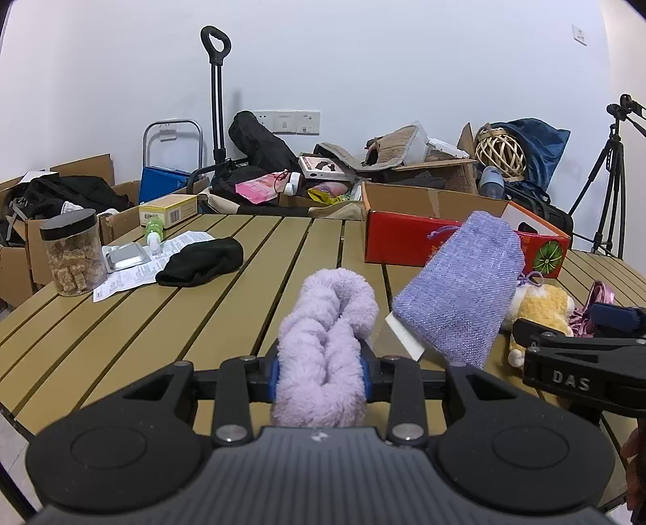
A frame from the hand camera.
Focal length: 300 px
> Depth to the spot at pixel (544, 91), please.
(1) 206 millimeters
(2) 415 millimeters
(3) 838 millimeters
(3)
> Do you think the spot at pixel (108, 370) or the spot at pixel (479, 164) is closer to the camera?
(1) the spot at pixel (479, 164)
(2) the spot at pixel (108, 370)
(2)
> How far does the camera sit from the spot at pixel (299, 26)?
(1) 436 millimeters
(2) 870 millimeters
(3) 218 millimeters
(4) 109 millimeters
(2)
